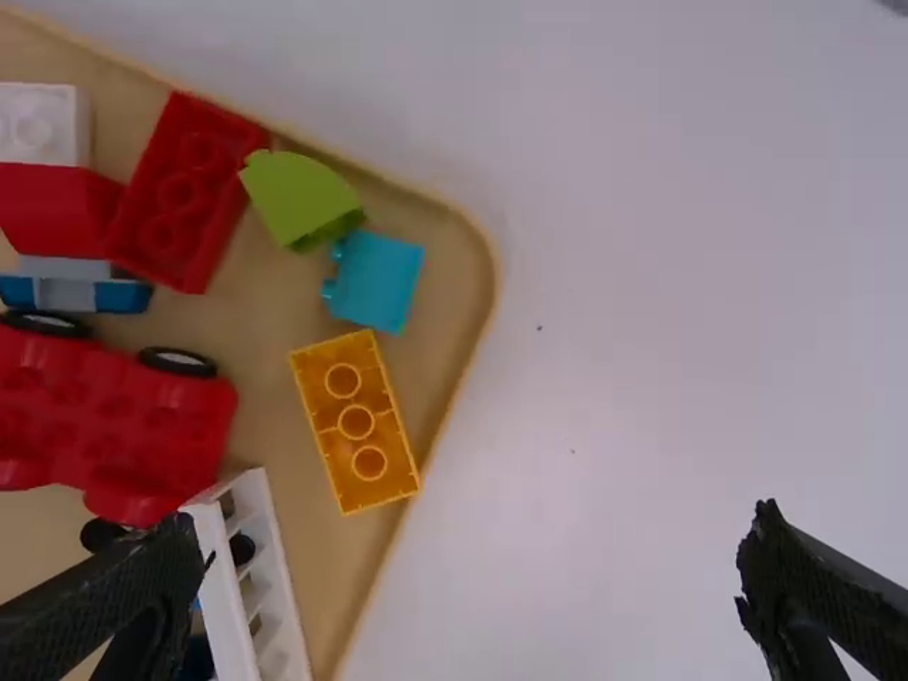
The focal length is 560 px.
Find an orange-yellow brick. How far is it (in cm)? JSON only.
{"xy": [379, 423], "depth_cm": 20.9}
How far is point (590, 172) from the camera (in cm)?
22.8
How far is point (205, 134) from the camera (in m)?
0.194
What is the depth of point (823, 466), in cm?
24.4
